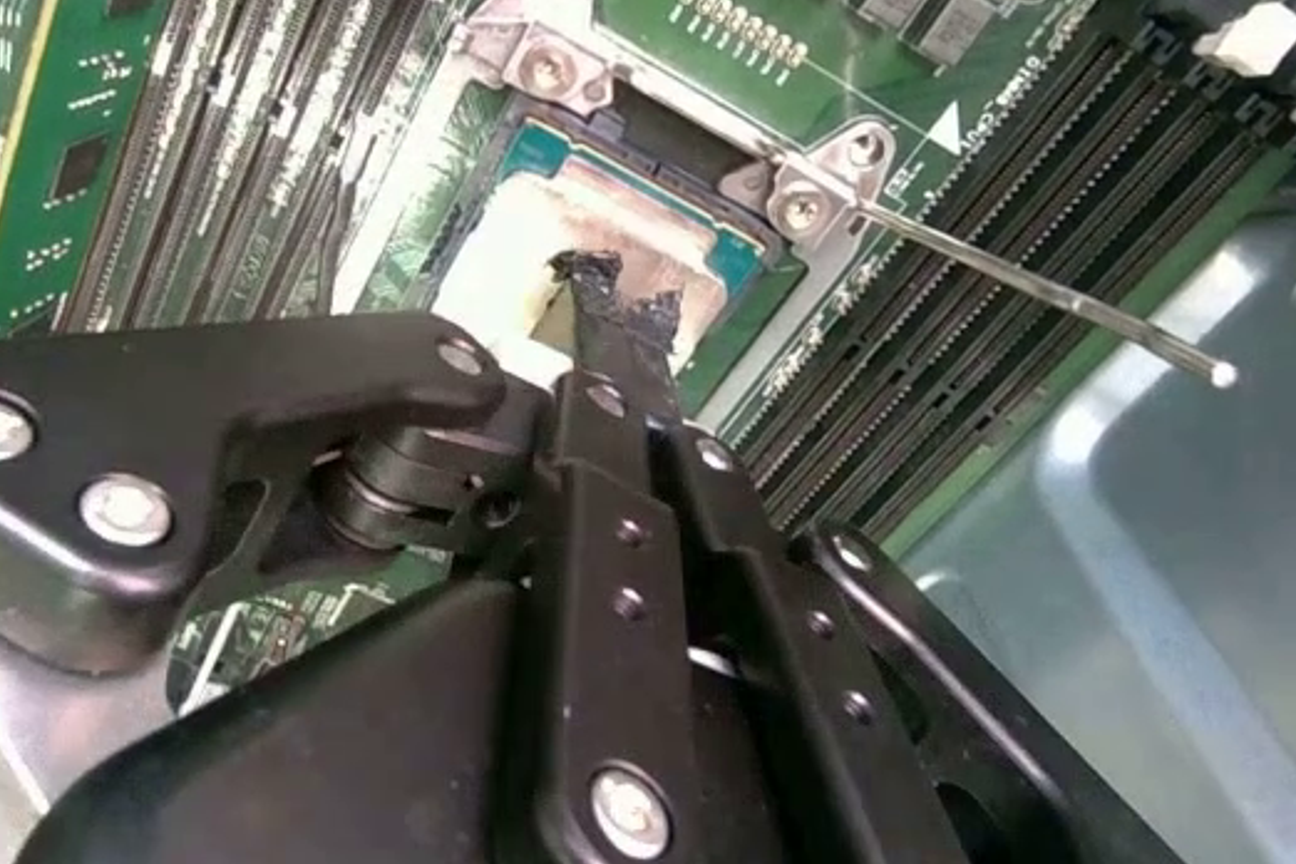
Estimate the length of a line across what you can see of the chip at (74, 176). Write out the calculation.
Physical size ≈ 1.1 cm
Edge pixels: (65, 200), (92, 136)
Size in the image = √((92 − 65)² + (200 − 136)²) = 69 px
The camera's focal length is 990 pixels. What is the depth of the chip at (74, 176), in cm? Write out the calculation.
Depth = focal length × physical size ÷ size in the image = 990 × 1.1 ÷ 69 = 15.8 cm
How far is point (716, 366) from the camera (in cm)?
17.9
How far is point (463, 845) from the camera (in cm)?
6.2
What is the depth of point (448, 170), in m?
0.160
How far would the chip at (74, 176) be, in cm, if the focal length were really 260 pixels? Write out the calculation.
Depth = focal length × physical size ÷ size in the image = 260 × 1.1 ÷ 69 = 4.1 cm
